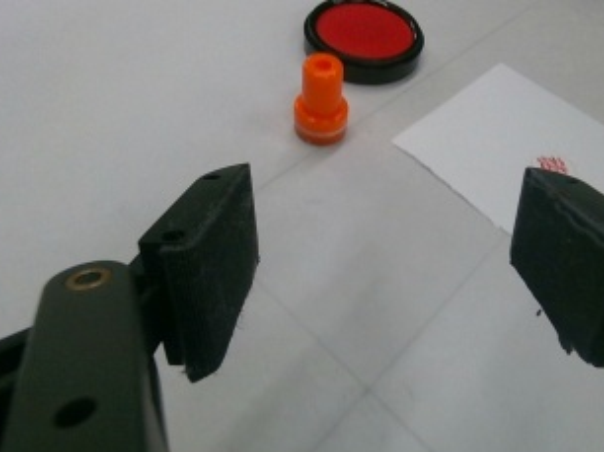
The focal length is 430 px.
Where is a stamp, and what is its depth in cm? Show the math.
Position in the image: (320, 99)
Opposite edges: (320, 52), (320, 145)
Span in the image = 145 - 52 = 93 px
Actual span ≈ 4.1 cm
Depth = focal length · actual span / span in the image = 430 · 4.1 / 93 = 19.0 cm
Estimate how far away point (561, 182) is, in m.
0.101
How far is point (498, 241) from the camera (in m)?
0.187
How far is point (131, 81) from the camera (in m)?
0.214
